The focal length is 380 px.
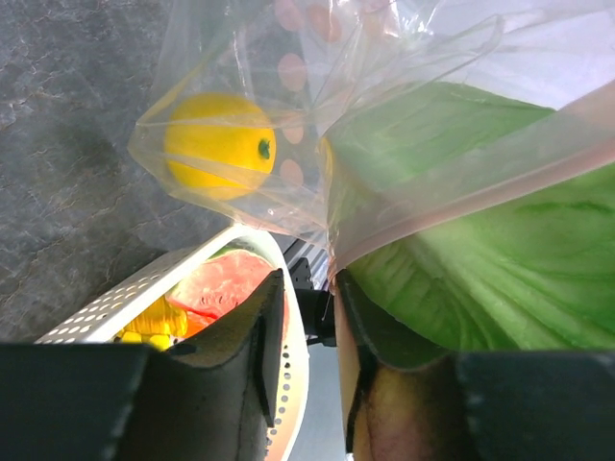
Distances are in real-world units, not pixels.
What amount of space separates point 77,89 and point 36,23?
4.4 centimetres

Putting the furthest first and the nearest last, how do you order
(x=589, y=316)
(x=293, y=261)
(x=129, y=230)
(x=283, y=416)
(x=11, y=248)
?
(x=293, y=261) > (x=283, y=416) > (x=129, y=230) > (x=11, y=248) > (x=589, y=316)

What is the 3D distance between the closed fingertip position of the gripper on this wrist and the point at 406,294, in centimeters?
4.0

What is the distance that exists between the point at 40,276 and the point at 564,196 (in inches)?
11.42

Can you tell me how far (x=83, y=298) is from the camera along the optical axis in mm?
272

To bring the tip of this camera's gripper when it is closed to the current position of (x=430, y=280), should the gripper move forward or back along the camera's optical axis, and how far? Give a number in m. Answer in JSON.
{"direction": "back", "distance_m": 0.027}

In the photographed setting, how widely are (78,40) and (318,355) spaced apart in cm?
55.8

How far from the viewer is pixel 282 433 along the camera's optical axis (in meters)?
0.382

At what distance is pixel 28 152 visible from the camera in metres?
0.241

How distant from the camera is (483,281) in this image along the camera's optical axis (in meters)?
0.113

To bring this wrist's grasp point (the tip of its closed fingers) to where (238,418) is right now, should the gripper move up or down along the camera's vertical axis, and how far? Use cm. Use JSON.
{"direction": "down", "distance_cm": 1.7}

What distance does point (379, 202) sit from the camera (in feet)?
0.433

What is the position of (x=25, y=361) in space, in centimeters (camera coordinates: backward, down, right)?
(-3.4, 1.2, -2.6)

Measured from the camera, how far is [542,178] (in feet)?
0.342

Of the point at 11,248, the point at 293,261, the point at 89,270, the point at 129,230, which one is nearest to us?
the point at 11,248

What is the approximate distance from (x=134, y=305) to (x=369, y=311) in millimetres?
159

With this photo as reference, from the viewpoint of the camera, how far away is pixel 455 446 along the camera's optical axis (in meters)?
0.036

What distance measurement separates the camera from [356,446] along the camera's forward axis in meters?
0.091

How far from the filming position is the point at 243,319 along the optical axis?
96 mm

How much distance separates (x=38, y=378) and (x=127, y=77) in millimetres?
339

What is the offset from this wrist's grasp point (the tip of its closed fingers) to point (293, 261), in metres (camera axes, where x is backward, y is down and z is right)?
(-0.432, 0.027, -0.028)

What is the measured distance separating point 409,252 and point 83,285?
0.250m

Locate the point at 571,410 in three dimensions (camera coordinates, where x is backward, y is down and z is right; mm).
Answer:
(-31, 15, 21)

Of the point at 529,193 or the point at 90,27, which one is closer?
the point at 529,193

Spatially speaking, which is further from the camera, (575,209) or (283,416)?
(283,416)

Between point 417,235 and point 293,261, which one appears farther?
point 293,261

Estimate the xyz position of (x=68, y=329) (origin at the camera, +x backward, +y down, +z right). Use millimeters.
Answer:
(-228, 60, -150)
